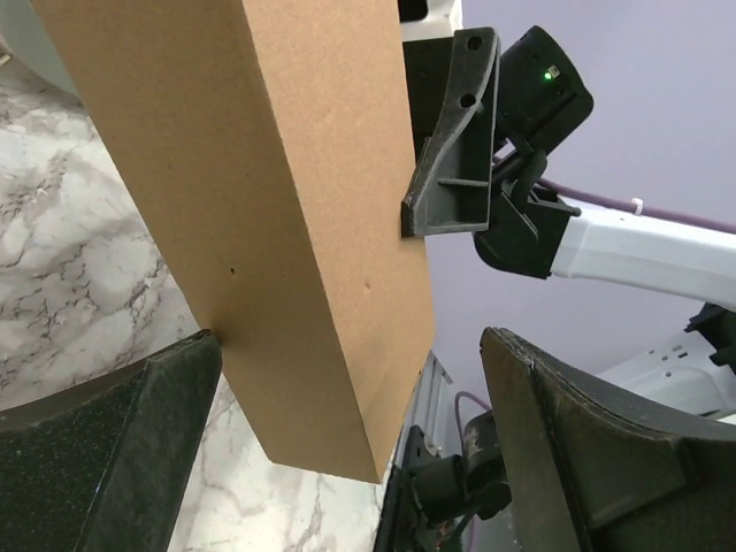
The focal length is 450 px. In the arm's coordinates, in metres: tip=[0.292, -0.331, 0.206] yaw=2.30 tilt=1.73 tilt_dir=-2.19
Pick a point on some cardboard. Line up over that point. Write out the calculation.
Cardboard: pixel (251, 117)
Spot straight below the gripper: (350, 338)
Error right in the picture: about -0.071 m
Error up in the picture: about -0.010 m (measured parallel to the ground, though from here the point appears above the landing spot)
Picture right, in the arm's axes = (cos(yaw), sin(yaw)) = (cos(2.30), sin(2.30)) = (-0.666, 0.746)
Picture up, in the arm's axes = (-sin(yaw), cos(yaw)) = (-0.746, -0.666)
Move = error right * picture right + error up * picture up = -0.071 * (-0.666, 0.746) + (-0.010) * (-0.746, -0.666) = (0.055, -0.046) m
New position = tip + move = (0.292, -0.331) + (0.055, -0.046) = (0.347, -0.377) m
Length of the move = sqrt(0.055^2 + (-0.046)^2) = 0.072 m
Lined up before the move (within 0.02 m)? 0.072 >= 0.02, so no
